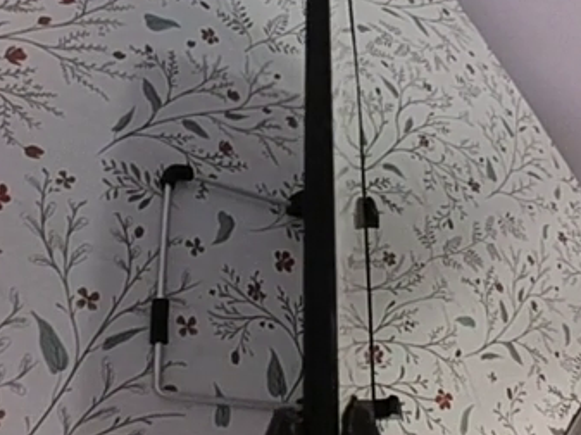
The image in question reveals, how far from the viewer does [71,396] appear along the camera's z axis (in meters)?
0.29

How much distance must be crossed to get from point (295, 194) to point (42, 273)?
0.667 ft

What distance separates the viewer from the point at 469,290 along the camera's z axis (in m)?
0.51

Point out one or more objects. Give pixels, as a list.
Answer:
- board (319, 37)

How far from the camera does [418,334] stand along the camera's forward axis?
453mm

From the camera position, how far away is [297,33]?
541 mm

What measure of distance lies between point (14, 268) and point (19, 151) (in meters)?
0.07

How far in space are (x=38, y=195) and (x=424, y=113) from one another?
417 mm

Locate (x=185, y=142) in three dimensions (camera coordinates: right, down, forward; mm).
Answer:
(-75, -52, 409)

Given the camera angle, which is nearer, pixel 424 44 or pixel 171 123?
pixel 171 123

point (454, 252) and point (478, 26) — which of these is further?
point (478, 26)

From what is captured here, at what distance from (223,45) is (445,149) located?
0.26 meters

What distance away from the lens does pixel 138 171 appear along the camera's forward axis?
376mm

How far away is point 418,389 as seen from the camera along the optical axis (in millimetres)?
427

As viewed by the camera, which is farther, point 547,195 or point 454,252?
point 547,195

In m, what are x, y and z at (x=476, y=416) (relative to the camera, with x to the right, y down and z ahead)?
(0.148, 0.166, 0.447)

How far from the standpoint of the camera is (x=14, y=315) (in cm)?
29.1

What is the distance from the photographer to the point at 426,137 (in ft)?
1.93
